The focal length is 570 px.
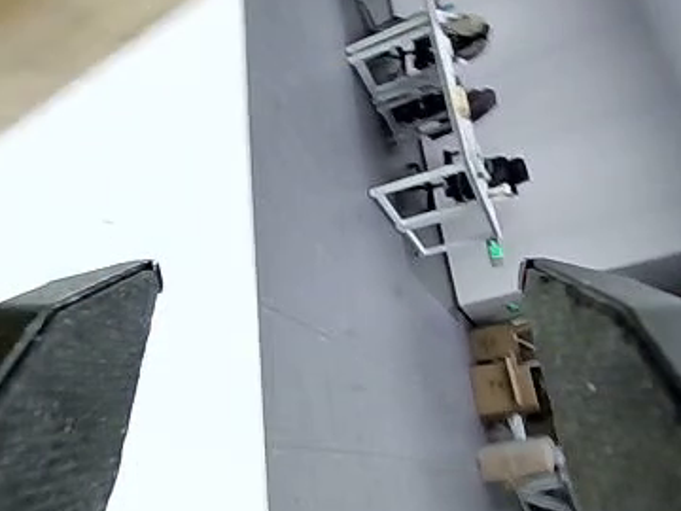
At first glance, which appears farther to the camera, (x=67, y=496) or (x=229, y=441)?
(x=229, y=441)

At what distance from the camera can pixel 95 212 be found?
326 mm

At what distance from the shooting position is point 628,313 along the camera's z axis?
69mm

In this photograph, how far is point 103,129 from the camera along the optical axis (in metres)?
0.351

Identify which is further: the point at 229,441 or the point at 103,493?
the point at 229,441

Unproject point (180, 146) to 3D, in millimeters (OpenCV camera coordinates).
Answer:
(-119, -81, 426)

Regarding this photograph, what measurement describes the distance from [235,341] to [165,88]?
0.647ft

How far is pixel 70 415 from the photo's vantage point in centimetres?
7.3

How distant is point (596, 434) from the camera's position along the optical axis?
75 millimetres

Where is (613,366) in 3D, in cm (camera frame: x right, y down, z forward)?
(3.3, 1.4, 7.0)

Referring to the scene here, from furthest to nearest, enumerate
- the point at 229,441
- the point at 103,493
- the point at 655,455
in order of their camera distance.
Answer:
the point at 229,441
the point at 103,493
the point at 655,455

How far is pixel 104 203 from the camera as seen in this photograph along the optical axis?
13.19 inches

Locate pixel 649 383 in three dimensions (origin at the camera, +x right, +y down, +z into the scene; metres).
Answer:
(0.034, 0.014, 0.063)

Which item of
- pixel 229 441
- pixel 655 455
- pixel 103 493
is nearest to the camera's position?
pixel 655 455

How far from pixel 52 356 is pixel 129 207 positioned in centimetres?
30.4

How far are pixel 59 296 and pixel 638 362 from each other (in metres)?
0.071

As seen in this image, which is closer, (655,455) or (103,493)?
(655,455)

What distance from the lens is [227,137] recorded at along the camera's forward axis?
0.502 metres

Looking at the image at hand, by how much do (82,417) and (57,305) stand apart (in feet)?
0.052

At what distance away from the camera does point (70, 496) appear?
0.241 feet

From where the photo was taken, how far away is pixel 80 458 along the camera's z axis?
7.6cm
